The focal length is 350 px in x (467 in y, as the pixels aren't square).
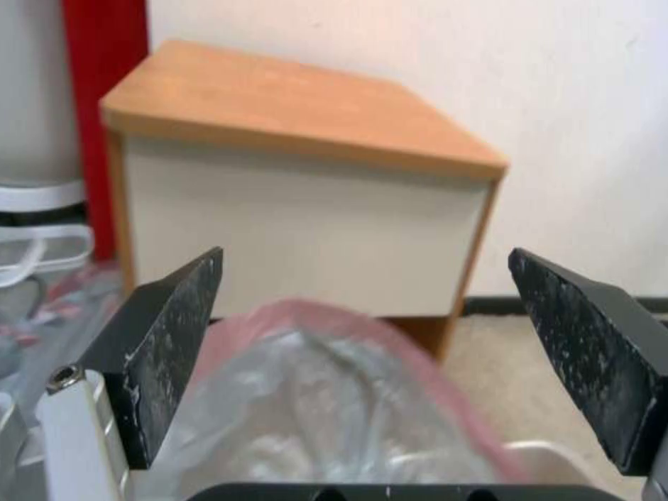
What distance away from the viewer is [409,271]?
405 mm

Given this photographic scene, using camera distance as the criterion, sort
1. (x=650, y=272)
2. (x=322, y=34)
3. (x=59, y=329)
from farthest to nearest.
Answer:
(x=650, y=272), (x=322, y=34), (x=59, y=329)

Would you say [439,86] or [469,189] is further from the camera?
[439,86]

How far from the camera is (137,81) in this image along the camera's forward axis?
0.323m

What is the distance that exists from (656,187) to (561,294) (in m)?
1.199

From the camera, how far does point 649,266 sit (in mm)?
1087

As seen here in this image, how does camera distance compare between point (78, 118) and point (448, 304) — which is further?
point (78, 118)

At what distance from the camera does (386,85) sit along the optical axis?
1.940 feet

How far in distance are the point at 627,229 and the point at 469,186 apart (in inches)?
37.07

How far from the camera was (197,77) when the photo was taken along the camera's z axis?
0.375 metres

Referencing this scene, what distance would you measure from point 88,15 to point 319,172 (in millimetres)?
580

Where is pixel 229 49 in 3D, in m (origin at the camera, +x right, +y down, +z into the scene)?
(-0.165, -0.239, 0.547)

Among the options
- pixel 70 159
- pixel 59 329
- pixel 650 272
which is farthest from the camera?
pixel 650 272

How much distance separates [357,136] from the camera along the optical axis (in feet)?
1.064

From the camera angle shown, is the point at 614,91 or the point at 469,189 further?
the point at 614,91

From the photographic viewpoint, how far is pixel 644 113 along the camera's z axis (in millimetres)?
844

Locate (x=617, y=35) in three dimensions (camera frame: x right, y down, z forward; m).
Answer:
(0.613, -0.349, 0.743)

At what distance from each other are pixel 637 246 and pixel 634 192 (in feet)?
0.560

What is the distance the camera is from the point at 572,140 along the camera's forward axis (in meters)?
0.826

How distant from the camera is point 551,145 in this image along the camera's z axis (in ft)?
2.681

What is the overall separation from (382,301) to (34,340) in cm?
49.2

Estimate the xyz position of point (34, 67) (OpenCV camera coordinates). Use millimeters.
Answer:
(-601, -276, 690)

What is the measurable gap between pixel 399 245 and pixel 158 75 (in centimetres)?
28.7
